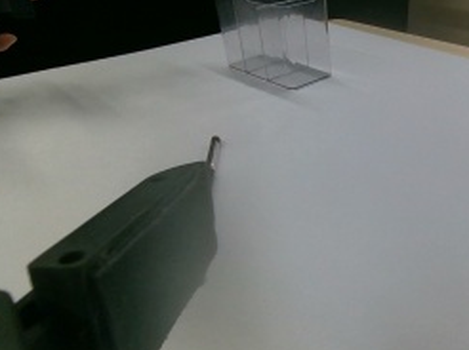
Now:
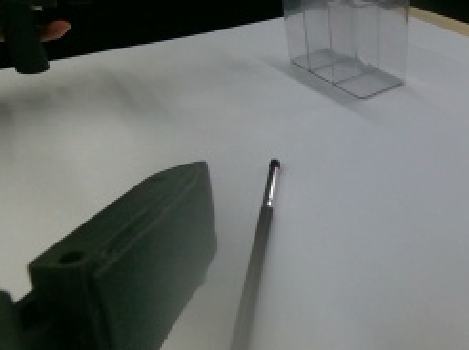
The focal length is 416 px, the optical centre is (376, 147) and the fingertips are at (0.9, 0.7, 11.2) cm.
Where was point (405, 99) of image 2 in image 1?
[333, 89]
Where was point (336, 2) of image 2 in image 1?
[263, 7]
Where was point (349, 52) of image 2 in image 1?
[280, 54]
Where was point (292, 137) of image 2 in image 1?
[233, 125]
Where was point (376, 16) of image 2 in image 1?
[301, 19]
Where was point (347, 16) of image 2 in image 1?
[275, 19]
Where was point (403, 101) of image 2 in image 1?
[332, 91]
